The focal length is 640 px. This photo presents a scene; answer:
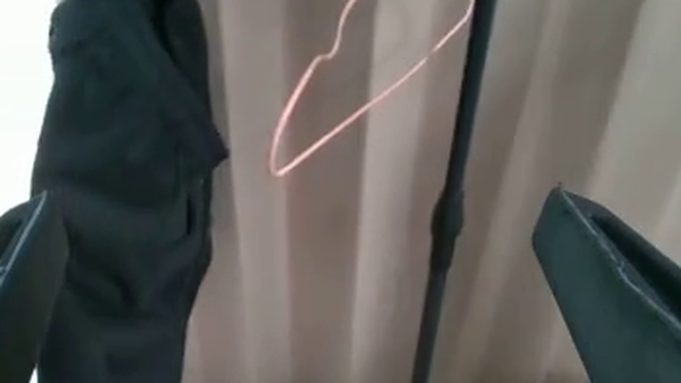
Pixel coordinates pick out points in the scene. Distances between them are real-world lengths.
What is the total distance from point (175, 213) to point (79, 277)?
0.09 m

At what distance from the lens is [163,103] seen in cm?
51.1

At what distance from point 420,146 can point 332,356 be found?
0.44 meters

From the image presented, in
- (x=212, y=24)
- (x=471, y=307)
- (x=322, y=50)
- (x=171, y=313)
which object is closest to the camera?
(x=171, y=313)

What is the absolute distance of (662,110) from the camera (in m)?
1.13

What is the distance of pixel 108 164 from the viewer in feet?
1.51

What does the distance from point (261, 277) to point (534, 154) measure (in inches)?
19.33

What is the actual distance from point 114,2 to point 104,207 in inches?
6.03

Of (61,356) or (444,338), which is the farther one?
(444,338)

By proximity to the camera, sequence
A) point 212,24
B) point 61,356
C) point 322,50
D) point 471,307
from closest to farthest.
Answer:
point 61,356 → point 212,24 → point 322,50 → point 471,307

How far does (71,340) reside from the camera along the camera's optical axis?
0.46m

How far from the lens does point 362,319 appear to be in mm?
1161

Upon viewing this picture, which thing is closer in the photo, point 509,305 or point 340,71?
point 340,71

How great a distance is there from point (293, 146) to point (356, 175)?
105 mm

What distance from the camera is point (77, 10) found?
0.47 metres

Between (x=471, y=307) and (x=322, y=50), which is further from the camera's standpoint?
(x=471, y=307)

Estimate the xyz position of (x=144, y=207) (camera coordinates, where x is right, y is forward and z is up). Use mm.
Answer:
(-152, 484, -12)

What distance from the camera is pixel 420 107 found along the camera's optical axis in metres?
1.00

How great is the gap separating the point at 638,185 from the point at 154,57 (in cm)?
98.2

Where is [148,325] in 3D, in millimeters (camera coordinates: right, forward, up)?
(-179, 577, -124)

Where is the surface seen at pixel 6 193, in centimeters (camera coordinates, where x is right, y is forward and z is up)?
(-59.7, 109.1, -0.1)

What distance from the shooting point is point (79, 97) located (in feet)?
1.48

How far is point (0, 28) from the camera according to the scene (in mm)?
951
